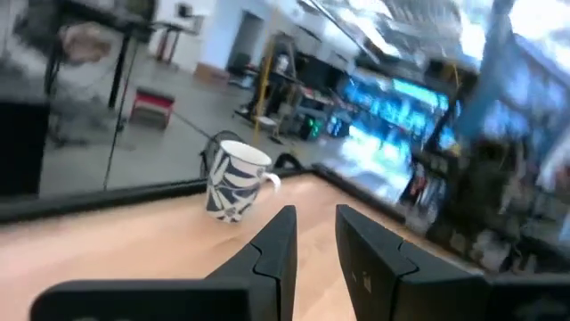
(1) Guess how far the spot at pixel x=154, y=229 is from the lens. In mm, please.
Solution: approximately 364 mm
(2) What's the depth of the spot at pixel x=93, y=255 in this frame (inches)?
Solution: approximately 11.6 in
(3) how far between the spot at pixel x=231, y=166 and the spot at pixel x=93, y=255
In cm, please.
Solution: approximately 18.6 cm
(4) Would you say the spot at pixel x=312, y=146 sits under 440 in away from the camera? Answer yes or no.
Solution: yes
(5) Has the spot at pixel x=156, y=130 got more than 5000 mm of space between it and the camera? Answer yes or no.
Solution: no
